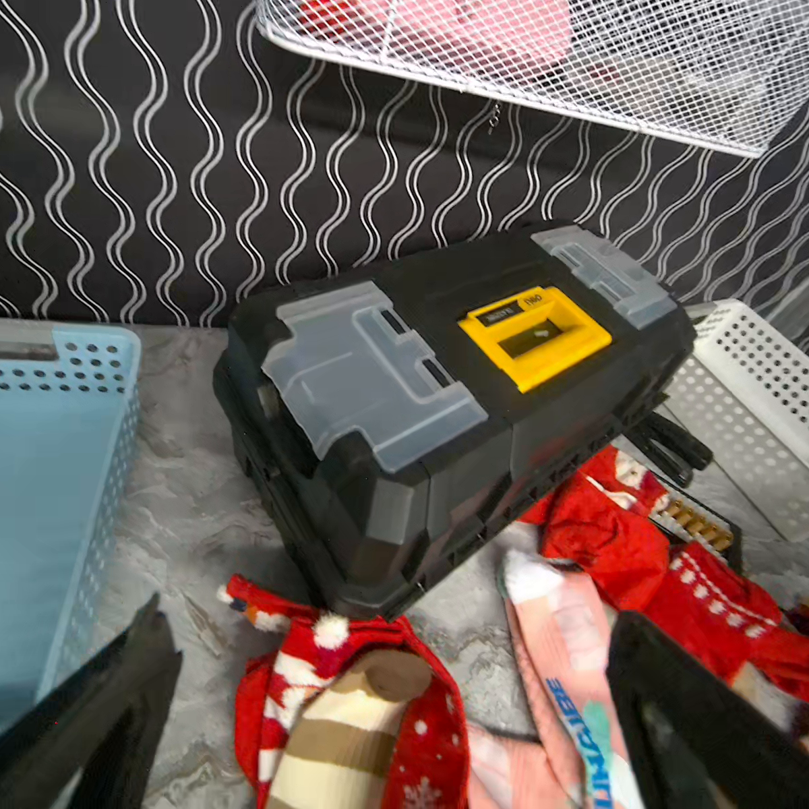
How far should the hand move laterally to line up with the brown striped sock? Use millimeters.
35 to the left
Advance the TCP 50 mm along its approach direction: would it remain short of the brown striped sock? (yes/no)
Yes
